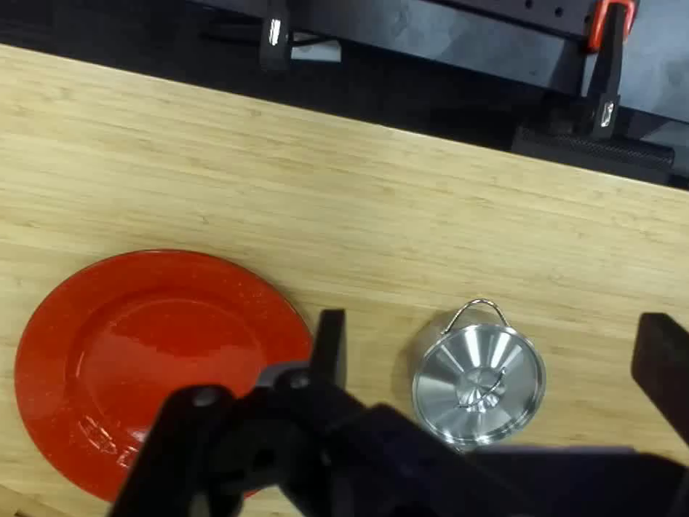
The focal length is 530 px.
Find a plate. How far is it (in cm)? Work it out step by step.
Location: (164, 321)
Edges: (29, 433), (251, 272)
Span in the image = √((251 − 29)² + (433 − 272)²) = 274 px
Actual span ≈ 24.3 cm
Depth = focal length × actual span / span in the image = 530 × 24.3 / 274 = 47.0 cm
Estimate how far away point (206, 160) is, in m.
0.437
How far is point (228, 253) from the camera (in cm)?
46.4
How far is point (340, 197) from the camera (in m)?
0.462
